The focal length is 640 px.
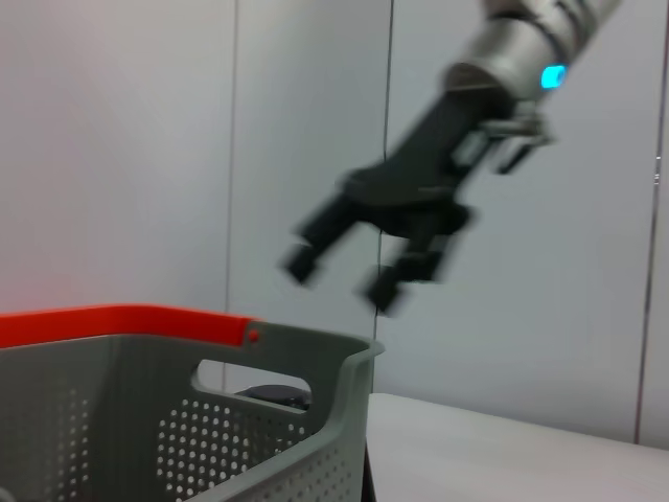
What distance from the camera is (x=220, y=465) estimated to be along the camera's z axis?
49.3 centimetres

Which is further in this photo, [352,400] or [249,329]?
[249,329]

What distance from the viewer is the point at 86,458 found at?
0.500m

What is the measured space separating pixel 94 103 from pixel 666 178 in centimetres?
68.9

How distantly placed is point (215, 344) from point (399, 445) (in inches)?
13.67

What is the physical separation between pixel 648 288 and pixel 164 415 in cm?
63.3

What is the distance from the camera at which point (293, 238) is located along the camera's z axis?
2.607ft

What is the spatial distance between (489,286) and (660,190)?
0.821ft

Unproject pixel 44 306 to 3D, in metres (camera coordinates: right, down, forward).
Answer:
(-0.219, 0.040, 0.499)

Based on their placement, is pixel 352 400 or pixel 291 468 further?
pixel 352 400

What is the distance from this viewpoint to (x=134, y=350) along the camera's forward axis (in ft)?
1.712

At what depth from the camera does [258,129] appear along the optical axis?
72.3 centimetres

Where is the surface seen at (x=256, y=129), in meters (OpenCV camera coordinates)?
(-0.080, -0.142, 0.719)

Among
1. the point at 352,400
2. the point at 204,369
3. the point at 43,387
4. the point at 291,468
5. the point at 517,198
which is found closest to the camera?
the point at 291,468

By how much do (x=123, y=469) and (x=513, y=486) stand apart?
38.5 cm

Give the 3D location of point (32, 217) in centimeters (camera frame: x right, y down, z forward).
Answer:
(-22.3, -2.9, 48.7)

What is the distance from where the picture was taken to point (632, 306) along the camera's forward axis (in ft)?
2.740

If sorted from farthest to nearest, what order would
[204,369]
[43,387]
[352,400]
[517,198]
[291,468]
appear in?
[517,198]
[204,369]
[43,387]
[352,400]
[291,468]

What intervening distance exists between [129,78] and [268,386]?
0.295 meters

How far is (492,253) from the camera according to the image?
3.025 feet

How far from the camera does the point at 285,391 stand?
0.544 m

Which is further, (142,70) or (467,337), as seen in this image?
(467,337)

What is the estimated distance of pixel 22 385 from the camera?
1.500 ft
